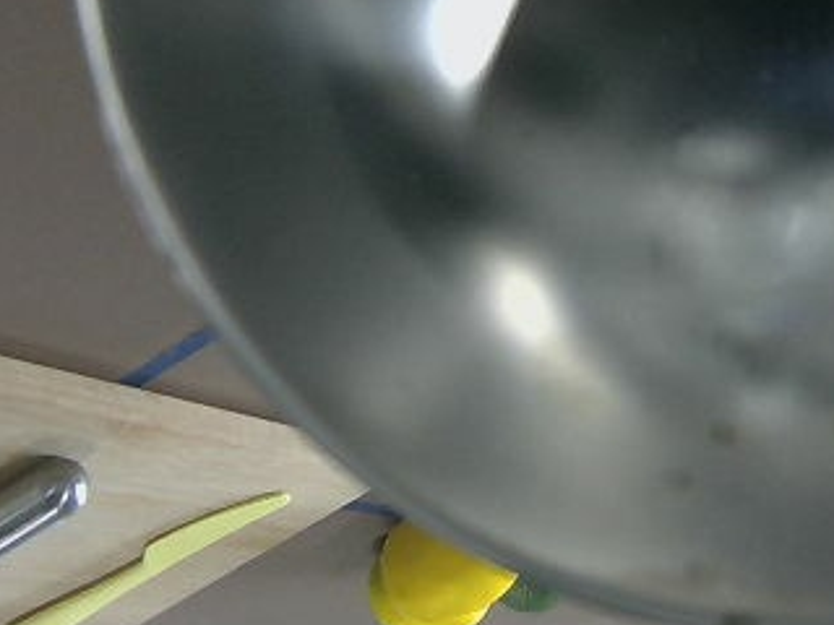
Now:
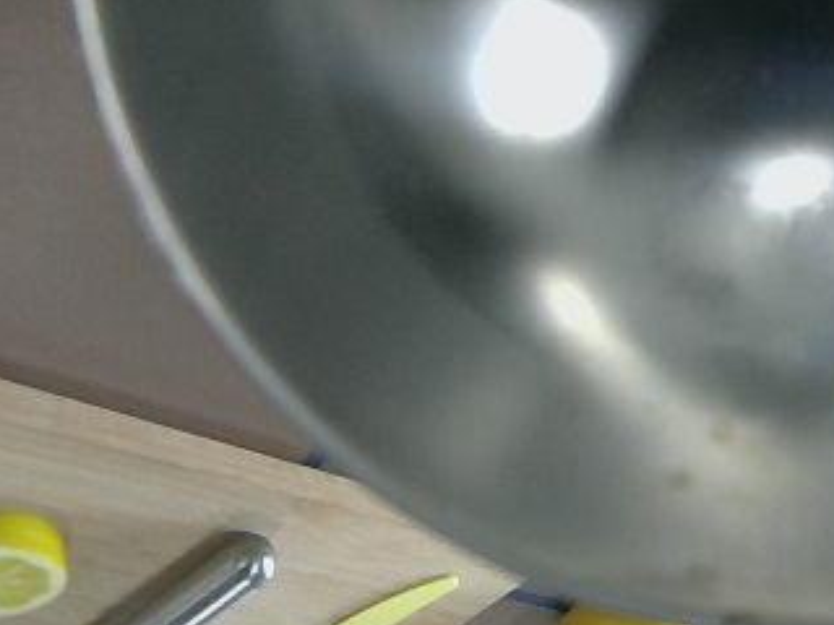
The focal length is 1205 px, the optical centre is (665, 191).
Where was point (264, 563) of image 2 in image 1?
[77, 489]
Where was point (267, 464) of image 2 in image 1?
[81, 385]
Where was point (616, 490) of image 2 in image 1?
moved
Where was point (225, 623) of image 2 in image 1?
[26, 544]
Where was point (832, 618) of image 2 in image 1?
moved
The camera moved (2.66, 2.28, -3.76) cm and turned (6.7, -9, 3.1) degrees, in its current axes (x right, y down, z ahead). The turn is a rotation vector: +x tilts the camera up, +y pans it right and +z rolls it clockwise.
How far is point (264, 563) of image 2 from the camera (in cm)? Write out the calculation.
In image 1: (77, 489)
Lens distortion: small
With the camera's turn undone = (77, 489) rotated by (-6.7, 9, -3.1) degrees = (300, 647)
Disparity in y = 647 - 563 = 84 px
Pixels from centre = 647 - 191 = 456 px
Depth = (focal length · move down - pixels from centre · move ahead) / disparity = (1205 · 2.28 - 456 · (-3.76)) / 84 = (2747.4 - (-1714.56)) / 84 = 4461.96 / 84 = 53.1 cm
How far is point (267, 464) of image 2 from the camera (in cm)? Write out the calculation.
In image 1: (81, 385)
Lens distortion: small
With the camera's turn undone = (81, 385) rotated by (-6.7, 9, -3.1) degrees = (302, 542)
Disparity in y = 542 - 464 = 78 px
Pixels from centre = 542 - 191 = 351 px
Depth = (focal length · move down - pixels from centre · move ahead) / disparity = (1205 · 2.28 - 351 · (-3.76)) / 78 = (2747.4 - (-1319.76)) / 78 = 4067.16 / 78 = 52.1 cm
